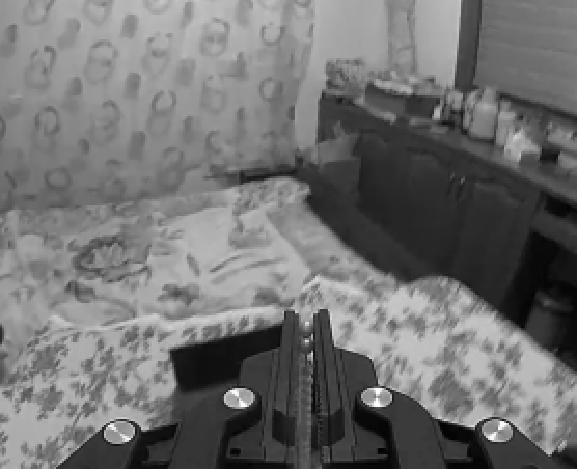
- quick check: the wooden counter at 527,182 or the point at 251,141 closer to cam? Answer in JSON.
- {"answer": "wooden counter at 527,182"}
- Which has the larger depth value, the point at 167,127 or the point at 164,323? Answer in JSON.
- {"answer": "point at 167,127"}
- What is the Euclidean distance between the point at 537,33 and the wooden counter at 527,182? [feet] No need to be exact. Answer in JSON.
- {"answer_ft": 3}
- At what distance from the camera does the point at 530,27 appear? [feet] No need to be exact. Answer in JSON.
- {"answer_ft": 5}
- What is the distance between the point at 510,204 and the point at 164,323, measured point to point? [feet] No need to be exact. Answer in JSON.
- {"answer_ft": 4}
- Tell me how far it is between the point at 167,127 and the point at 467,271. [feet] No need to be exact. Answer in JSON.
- {"answer_ft": 6}
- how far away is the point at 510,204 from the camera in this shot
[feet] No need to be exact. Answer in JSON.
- {"answer_ft": 4}
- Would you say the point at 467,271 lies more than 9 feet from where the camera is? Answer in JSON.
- {"answer": false}
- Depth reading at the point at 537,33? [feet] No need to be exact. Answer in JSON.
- {"answer_ft": 5}
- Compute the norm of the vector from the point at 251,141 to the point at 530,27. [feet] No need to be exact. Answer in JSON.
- {"answer_ft": 6}
